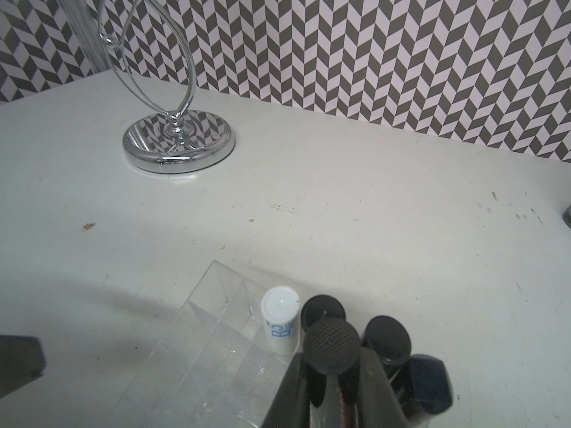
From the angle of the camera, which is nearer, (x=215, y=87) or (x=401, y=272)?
(x=401, y=272)

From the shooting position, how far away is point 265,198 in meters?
0.327

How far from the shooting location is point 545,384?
16.2 cm

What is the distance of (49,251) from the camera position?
27.2cm

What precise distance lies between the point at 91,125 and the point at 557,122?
805 mm

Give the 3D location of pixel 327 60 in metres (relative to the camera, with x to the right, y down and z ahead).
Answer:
(0.083, -0.273, 0.459)

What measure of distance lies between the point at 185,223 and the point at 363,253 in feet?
0.683

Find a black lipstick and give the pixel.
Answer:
(330, 345)

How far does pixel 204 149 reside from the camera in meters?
0.376

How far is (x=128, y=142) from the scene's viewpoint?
384mm

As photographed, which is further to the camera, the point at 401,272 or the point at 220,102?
the point at 220,102

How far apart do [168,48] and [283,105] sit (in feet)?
0.874

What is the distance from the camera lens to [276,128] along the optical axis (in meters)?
0.467

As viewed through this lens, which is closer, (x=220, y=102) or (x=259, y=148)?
(x=259, y=148)

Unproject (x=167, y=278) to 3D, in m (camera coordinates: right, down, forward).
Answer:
(-0.110, 0.059, 0.245)

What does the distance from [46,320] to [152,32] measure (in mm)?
556

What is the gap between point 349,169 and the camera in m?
0.375

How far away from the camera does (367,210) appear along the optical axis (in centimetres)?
31.0
